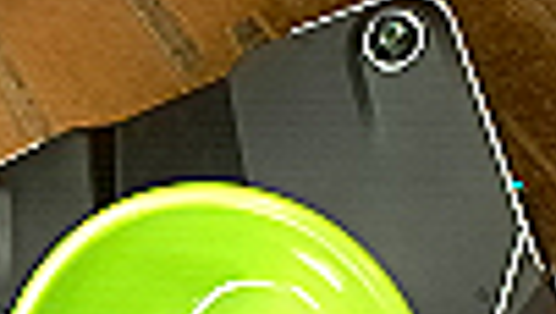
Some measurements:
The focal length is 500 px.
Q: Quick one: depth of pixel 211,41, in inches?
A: About 33.8 in.
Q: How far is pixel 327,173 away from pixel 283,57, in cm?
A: About 12.4 cm.
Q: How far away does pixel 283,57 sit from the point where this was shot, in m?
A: About 0.487 m.
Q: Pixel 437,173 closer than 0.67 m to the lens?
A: Yes.
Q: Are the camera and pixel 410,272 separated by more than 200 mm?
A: Yes.
